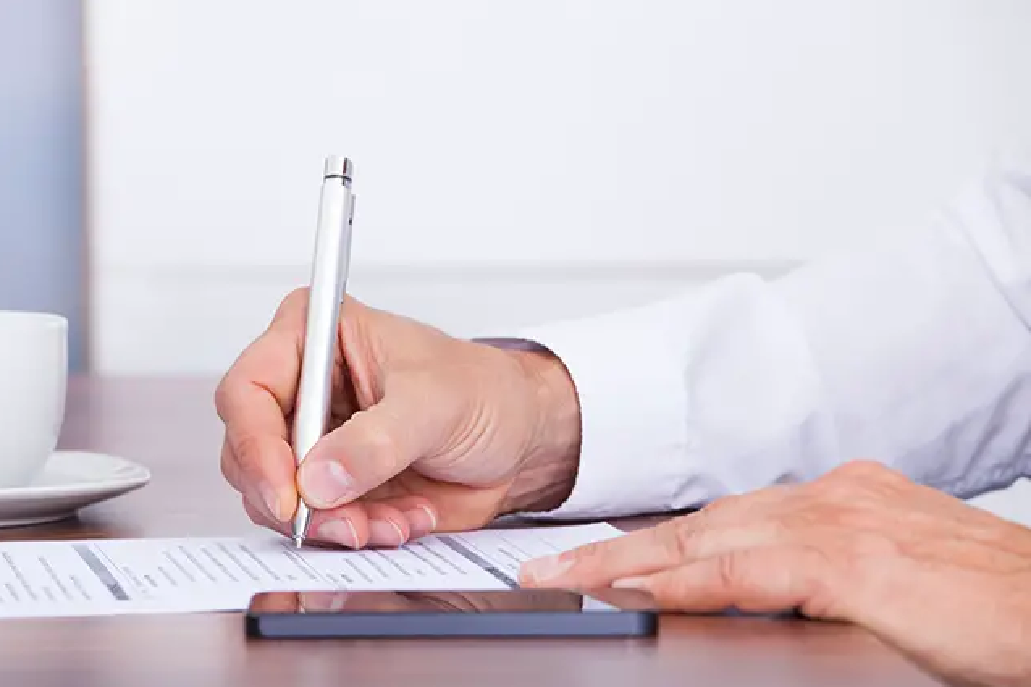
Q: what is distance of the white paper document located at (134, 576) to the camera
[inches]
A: 34.1
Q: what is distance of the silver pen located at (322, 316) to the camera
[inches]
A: 38.1
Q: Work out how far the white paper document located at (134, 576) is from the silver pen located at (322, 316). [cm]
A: 14.9
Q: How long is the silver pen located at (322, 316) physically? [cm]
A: 14.6
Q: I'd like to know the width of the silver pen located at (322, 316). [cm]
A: 1.1
